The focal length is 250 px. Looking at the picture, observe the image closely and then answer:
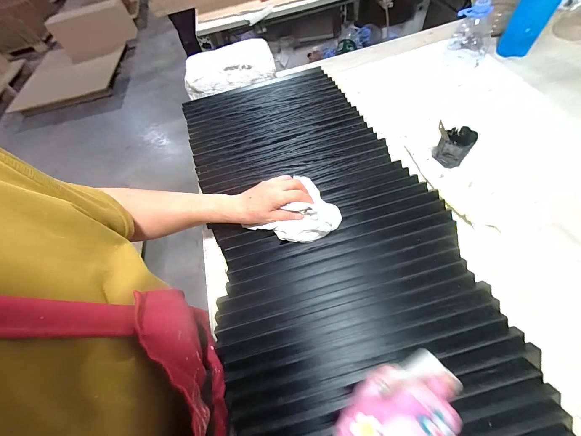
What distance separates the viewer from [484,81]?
62.5 centimetres

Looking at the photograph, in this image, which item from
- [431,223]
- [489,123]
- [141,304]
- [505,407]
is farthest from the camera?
[489,123]

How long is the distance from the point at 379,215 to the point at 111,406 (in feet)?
1.327

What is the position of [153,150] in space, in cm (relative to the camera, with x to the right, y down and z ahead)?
(-135.3, -67.1, 243.5)

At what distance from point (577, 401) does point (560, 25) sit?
39.26 inches

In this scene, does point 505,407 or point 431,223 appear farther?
point 431,223

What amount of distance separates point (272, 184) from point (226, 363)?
0.902 feet

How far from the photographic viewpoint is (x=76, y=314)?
0.562 feet

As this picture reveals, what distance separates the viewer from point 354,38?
146.5 cm

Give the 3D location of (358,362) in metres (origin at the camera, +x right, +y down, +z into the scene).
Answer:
(0.091, 0.193, 0.328)

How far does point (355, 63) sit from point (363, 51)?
96mm

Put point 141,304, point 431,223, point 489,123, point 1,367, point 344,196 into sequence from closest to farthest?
point 1,367, point 141,304, point 431,223, point 344,196, point 489,123

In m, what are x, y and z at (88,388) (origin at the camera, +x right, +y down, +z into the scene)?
(-0.131, 0.111, 0.160)

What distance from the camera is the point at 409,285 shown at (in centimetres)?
36.6

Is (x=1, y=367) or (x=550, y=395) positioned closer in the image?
(x=1, y=367)

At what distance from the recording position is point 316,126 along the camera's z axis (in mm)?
568

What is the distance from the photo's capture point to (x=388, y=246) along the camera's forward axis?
40.1 centimetres

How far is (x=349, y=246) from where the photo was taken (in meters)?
0.411

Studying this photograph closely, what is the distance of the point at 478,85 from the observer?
62.3 cm

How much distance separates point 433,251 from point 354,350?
194 mm

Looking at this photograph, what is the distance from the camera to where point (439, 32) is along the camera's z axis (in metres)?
0.755

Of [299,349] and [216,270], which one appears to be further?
[216,270]

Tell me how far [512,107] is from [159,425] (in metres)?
0.849
